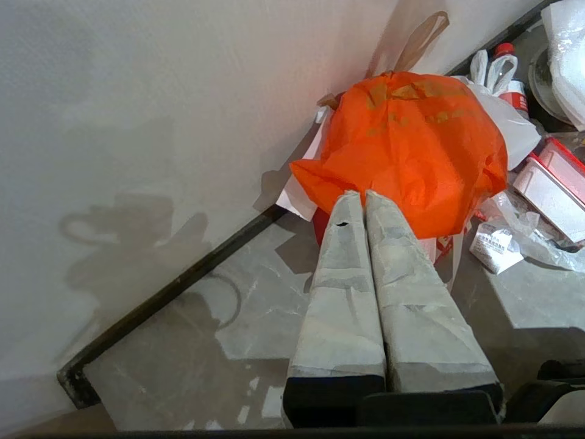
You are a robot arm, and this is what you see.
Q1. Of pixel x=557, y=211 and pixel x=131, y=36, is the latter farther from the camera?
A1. no

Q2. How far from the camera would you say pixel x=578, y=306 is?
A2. around 0.626 metres

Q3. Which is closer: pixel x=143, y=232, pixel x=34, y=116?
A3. pixel x=34, y=116

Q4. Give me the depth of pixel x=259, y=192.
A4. around 0.603 metres

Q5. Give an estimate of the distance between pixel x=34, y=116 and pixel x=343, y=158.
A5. around 0.254 metres

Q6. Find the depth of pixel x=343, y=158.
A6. around 0.399 metres

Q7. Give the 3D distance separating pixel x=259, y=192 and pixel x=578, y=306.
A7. around 0.570 metres

